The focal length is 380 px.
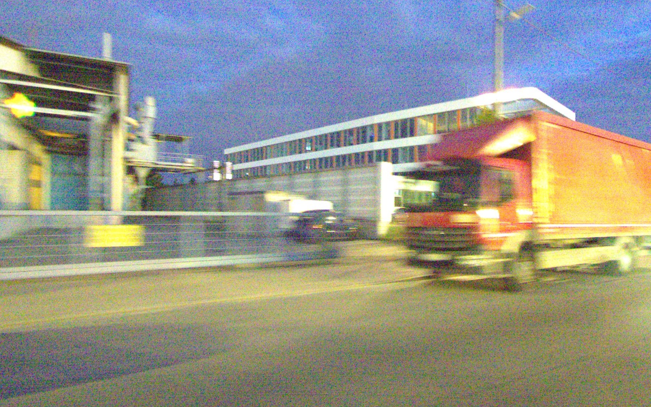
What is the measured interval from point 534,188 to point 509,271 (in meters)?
1.81

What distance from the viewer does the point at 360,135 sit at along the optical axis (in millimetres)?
61094

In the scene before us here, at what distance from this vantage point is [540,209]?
26.2 feet

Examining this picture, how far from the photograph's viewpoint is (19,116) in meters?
19.3

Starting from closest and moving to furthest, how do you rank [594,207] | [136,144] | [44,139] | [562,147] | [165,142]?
[562,147] → [594,207] → [44,139] → [136,144] → [165,142]

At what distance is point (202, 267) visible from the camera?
1000cm

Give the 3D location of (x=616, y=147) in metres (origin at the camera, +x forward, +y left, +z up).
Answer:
(10.41, -7.66, 1.43)

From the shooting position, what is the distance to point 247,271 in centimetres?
926

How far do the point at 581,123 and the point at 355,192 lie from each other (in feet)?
44.6

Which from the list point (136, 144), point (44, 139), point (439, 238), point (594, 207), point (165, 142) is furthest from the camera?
point (165, 142)

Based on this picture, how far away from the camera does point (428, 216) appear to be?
815cm

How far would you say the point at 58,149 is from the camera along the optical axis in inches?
1055

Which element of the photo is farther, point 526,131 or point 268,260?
point 268,260

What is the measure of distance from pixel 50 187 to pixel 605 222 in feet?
107

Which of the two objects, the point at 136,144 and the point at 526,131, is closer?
the point at 526,131

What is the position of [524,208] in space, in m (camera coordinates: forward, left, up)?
(8.00, -4.07, -0.10)

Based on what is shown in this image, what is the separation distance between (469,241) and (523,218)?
4.37 feet

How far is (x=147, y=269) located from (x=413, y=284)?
19.7ft

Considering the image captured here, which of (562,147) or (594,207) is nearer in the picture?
(562,147)

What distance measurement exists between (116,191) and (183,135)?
28.1 feet

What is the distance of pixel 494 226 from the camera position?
7.38 meters

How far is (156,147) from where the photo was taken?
32.3 metres

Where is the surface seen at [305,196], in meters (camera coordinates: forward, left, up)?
(23.76, 1.27, 0.42)
